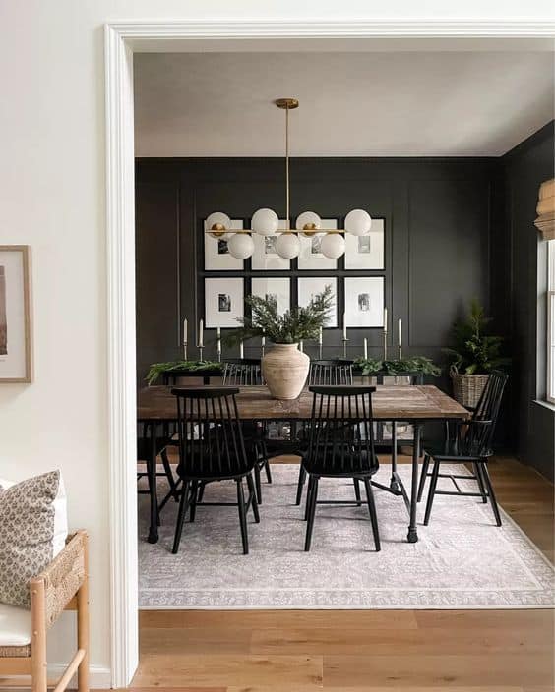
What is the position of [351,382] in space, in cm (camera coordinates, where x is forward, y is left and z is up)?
(560, -62, -31)

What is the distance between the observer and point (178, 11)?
236 cm

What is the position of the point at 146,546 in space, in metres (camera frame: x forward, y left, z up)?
(3.91, 0.77, -1.17)

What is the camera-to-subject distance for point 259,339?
645 centimetres

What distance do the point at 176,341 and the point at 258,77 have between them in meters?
3.03

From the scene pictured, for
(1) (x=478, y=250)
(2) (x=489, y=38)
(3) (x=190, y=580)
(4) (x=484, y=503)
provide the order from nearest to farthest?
1. (2) (x=489, y=38)
2. (3) (x=190, y=580)
3. (4) (x=484, y=503)
4. (1) (x=478, y=250)

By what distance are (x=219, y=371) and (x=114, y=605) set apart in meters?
3.52

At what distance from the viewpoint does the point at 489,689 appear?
2.46 m

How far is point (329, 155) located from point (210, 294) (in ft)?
5.67

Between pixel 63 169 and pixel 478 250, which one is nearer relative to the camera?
pixel 63 169

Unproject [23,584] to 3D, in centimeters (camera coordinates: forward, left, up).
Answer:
(206, 78, -73)

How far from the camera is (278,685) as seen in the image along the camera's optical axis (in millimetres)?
2500

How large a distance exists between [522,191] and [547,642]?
163 inches

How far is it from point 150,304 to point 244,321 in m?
2.52

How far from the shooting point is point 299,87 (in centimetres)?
427

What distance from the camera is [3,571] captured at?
2064 mm

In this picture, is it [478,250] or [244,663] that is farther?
[478,250]

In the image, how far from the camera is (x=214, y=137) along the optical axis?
5.59 metres

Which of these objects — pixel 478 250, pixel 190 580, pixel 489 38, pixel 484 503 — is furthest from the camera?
pixel 478 250

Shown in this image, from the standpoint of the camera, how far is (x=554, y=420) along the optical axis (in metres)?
5.17

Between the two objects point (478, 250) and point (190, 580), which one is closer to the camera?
point (190, 580)

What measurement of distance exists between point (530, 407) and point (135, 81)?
13.3 feet

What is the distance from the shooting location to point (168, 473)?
463 cm
